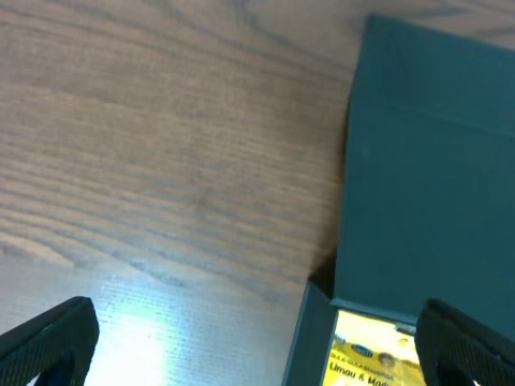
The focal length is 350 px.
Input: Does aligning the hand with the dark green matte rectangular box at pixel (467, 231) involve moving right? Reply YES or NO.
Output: YES
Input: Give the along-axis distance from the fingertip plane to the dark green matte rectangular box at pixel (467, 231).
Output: 14.5 cm
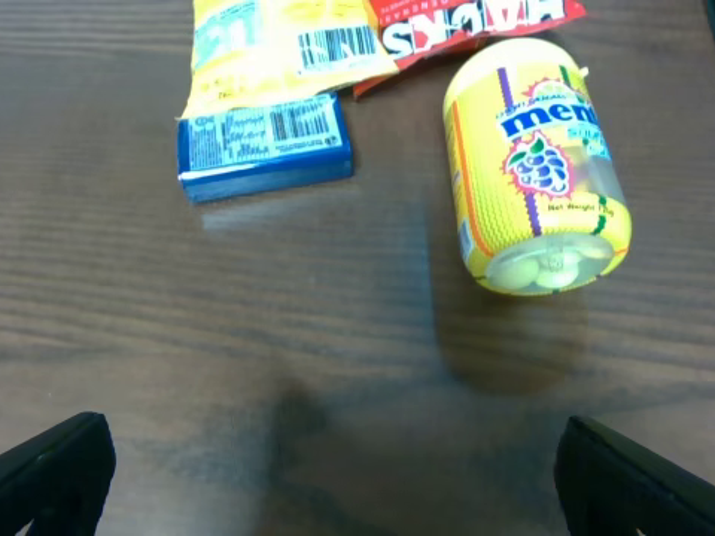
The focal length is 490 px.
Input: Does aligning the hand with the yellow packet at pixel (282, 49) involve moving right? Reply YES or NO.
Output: NO
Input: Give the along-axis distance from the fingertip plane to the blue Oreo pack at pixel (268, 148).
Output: 14.5 cm
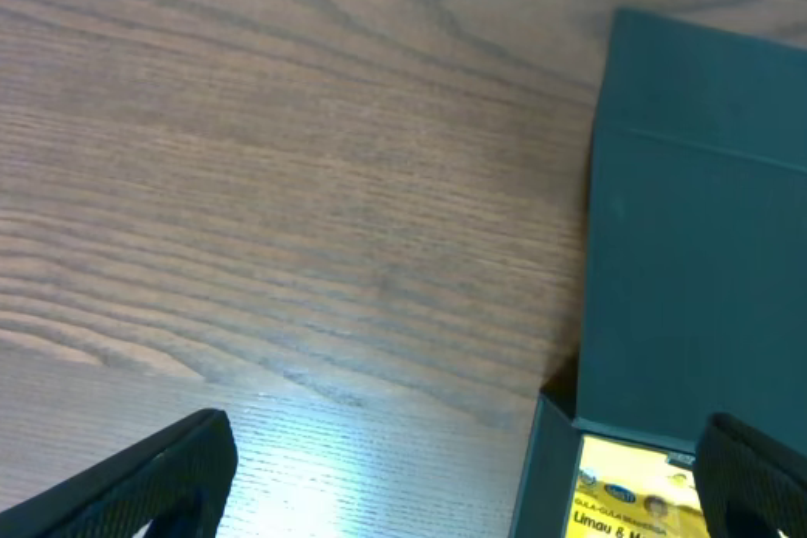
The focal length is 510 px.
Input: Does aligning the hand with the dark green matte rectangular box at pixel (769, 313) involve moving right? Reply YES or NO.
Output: YES
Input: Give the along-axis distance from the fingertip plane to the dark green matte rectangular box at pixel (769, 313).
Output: 14.6 cm
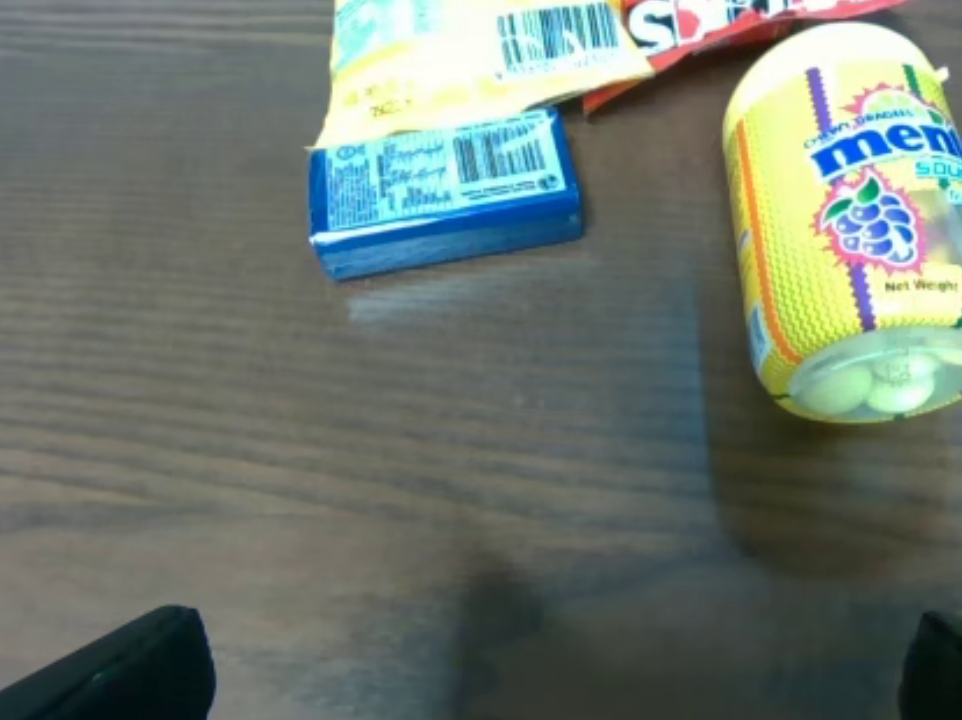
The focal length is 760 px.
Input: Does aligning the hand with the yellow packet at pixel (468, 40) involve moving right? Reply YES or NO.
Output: NO
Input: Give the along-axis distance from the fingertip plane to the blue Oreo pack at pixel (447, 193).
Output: 14.5 cm
